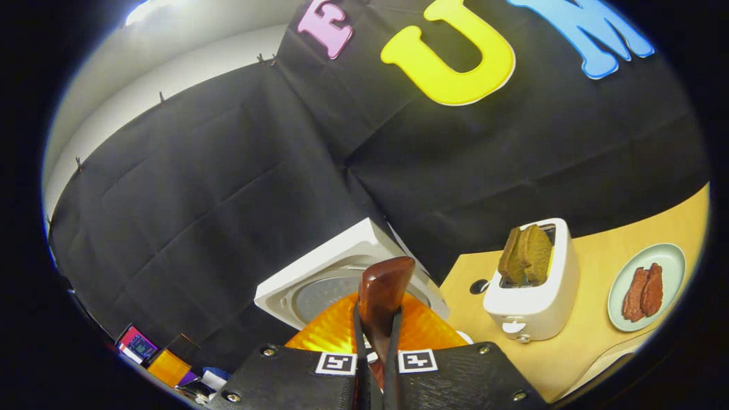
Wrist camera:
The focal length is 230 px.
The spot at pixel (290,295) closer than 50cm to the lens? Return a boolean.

true

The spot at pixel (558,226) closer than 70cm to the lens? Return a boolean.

true

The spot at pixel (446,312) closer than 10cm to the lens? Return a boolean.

false

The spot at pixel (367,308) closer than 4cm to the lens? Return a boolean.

false

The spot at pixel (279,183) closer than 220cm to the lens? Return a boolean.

true

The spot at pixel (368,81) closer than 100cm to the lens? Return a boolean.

true

